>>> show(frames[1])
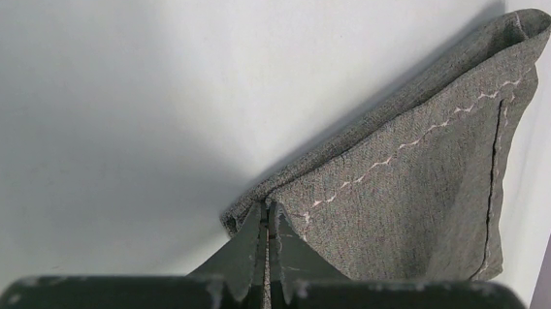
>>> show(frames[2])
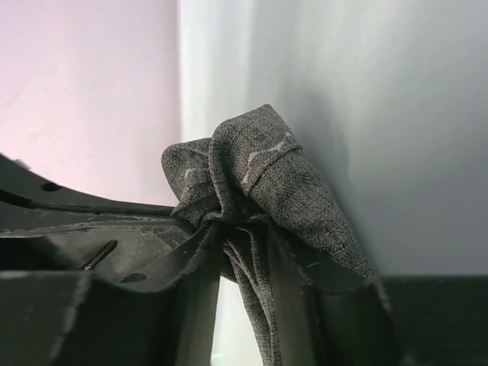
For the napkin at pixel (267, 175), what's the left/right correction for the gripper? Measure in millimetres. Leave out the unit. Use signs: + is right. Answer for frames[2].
7

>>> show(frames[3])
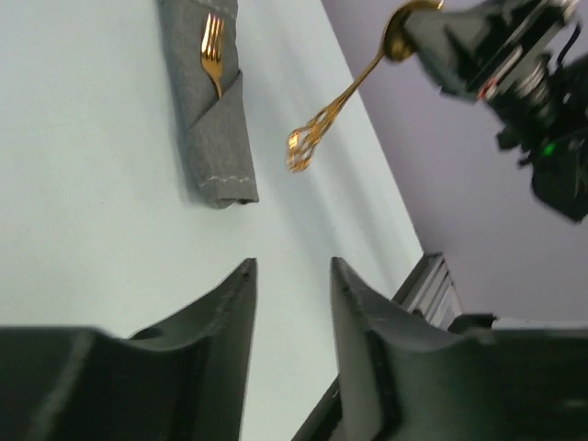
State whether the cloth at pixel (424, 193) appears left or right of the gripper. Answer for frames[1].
right

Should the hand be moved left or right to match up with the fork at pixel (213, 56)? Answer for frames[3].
left

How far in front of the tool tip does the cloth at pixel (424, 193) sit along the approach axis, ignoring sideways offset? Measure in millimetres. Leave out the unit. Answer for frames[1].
50

